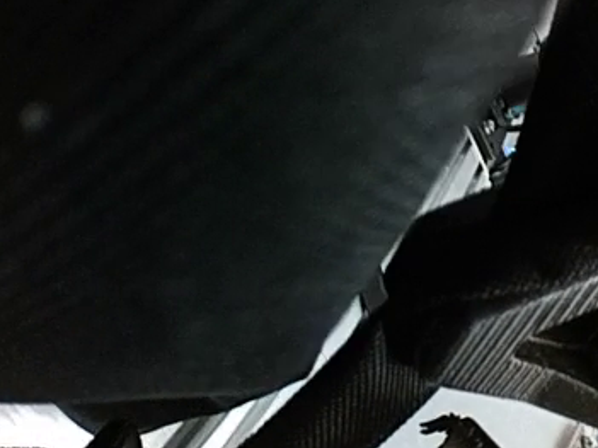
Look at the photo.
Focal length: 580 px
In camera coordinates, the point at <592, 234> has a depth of 0.077 m.
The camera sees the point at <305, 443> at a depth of 0.091 m.
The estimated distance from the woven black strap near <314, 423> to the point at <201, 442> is 0.216 m.
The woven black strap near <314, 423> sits 0.090 m from the camera.
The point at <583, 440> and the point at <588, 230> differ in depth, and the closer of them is the point at <588, 230>.
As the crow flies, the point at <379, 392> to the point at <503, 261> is 0.028 m.
